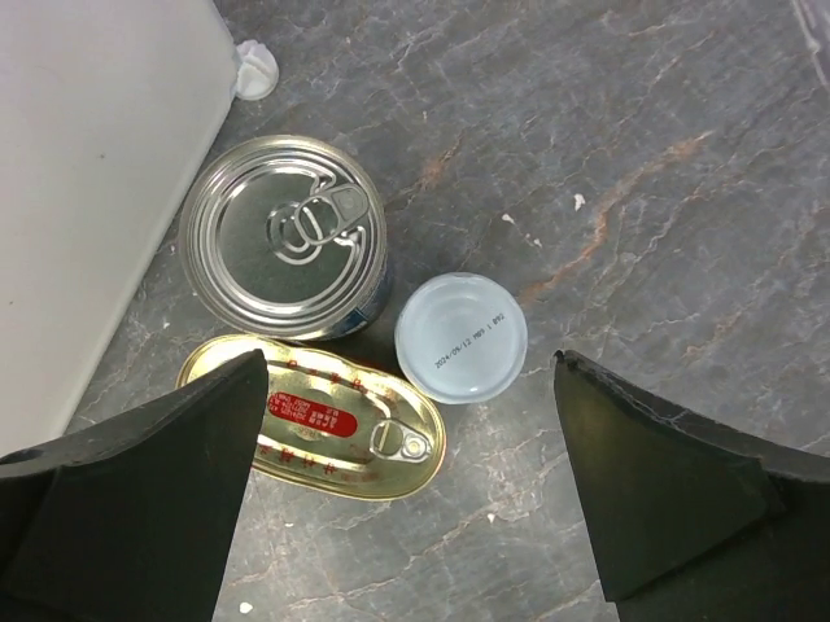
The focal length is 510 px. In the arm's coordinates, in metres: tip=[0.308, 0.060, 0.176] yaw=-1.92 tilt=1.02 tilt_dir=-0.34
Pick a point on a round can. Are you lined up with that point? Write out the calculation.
Round can: pixel (283, 227)
Going straight down, the gripper lands at: (412, 372)
Gap right in the picture ≈ -0.054 m
Gap up in the picture ≈ 0.060 m
Picture right, in the arm's axes = (cos(yaw), sin(yaw)) = (cos(-1.92), sin(-1.92)) = (-0.342, -0.940)
Picture up, in the arm's axes = (-sin(yaw), cos(yaw)) = (0.940, -0.342)
Move = gap right * picture right + gap up * picture up = -0.054 * (-0.342, -0.940) + 0.060 * (0.940, -0.342) = (0.075, 0.030) m
New position = tip + move = (0.308, 0.060) + (0.075, 0.030) = (0.383, 0.090) m
Distance to move = sqrt(0.075^2 + 0.030^2) = 0.081 m
Lined up (within 0.02 m)? 0.081 >= 0.02, so no
